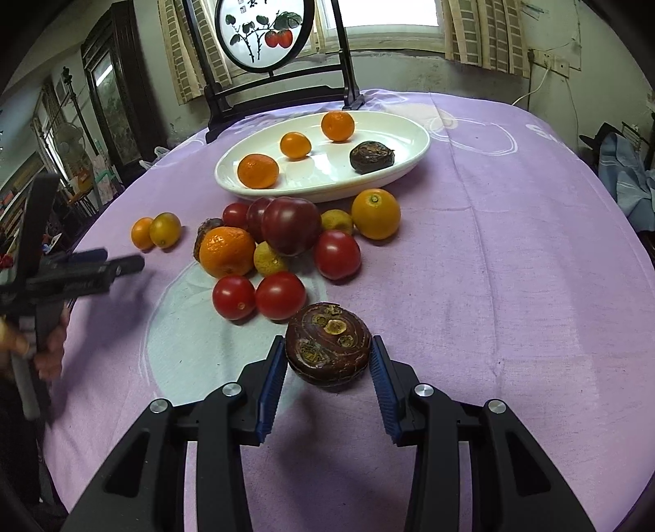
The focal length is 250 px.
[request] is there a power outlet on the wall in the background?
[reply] Yes, there's one on the wall at the upper right.
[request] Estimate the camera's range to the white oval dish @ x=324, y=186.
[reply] 7.2 inches
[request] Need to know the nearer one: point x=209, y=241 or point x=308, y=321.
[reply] Point x=308, y=321
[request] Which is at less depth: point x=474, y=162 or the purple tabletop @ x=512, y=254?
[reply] The purple tabletop @ x=512, y=254
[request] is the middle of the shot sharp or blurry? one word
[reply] Sharp
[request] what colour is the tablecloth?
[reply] It's light purple.
